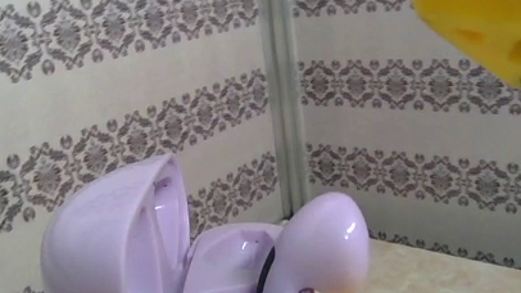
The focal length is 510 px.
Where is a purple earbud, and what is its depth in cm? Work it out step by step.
Position in the image: (318, 253)
Edges: (260, 278), (367, 230)
Apparent span = √((367 - 260)² + (278 - 230)²) = 117 px
True span ≈ 1.9 cm
Depth = focal length · true span / apparent span = 510 · 1.9 / 117 = 8.3 cm
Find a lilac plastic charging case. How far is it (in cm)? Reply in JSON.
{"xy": [130, 292], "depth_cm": 6.2}
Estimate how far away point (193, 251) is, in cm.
9.0
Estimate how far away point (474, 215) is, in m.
0.68
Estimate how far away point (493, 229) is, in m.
0.67
